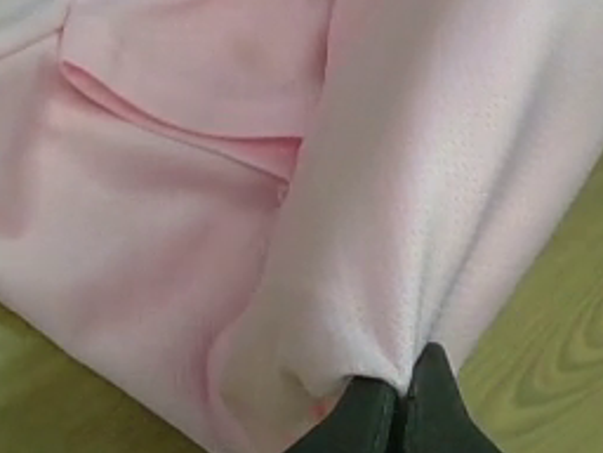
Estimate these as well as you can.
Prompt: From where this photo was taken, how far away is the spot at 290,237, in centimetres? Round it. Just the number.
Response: 16

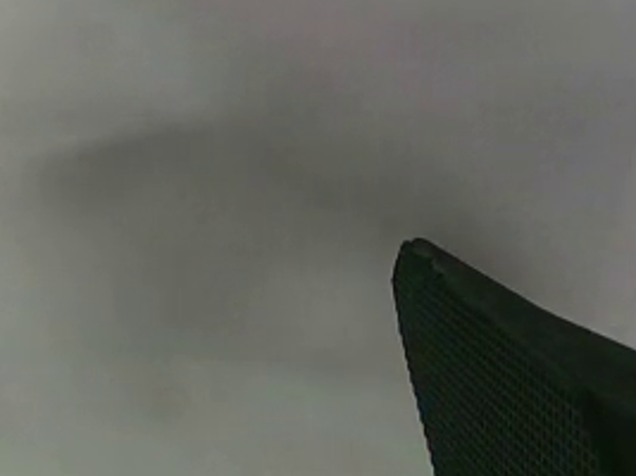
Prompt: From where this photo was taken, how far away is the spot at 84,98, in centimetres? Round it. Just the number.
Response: 17

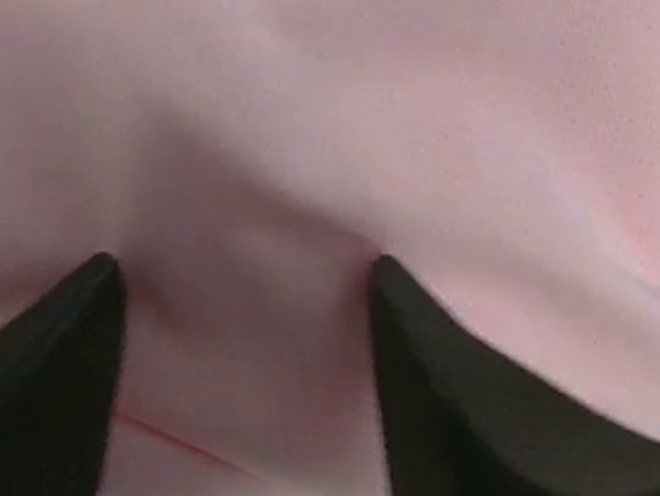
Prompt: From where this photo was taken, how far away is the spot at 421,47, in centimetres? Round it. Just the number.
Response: 14

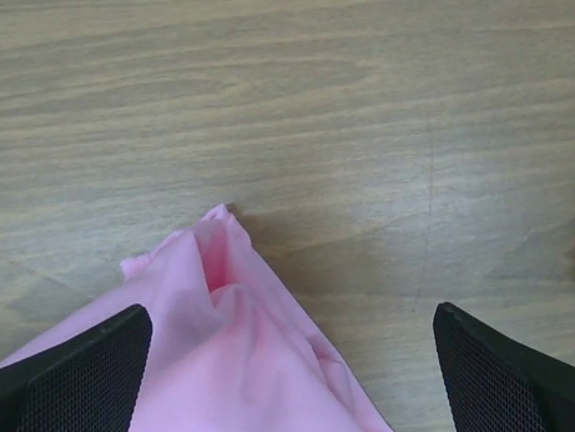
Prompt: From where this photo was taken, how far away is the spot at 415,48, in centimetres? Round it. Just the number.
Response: 24

